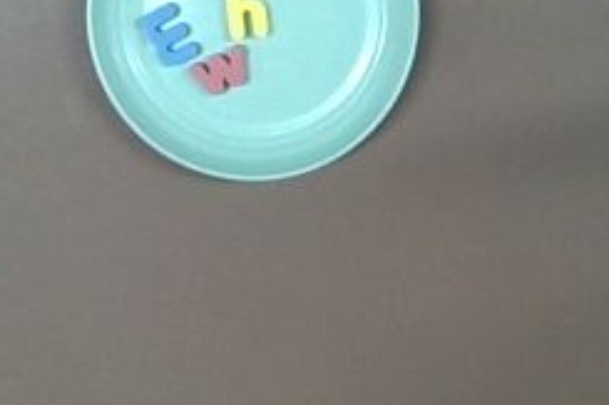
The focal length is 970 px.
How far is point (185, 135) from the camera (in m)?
0.60
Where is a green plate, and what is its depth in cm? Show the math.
Location: (254, 16)
Edges: (88, 14), (418, 14)
Span in the image = 418 - 88 = 330 px
Actual span ≈ 20.0 cm
Distance from the camera = focal length × actual span / span in the image = 970 × 20.0 / 330 = 58.8 cm
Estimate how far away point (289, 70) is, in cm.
60.1
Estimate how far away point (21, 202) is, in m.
0.63
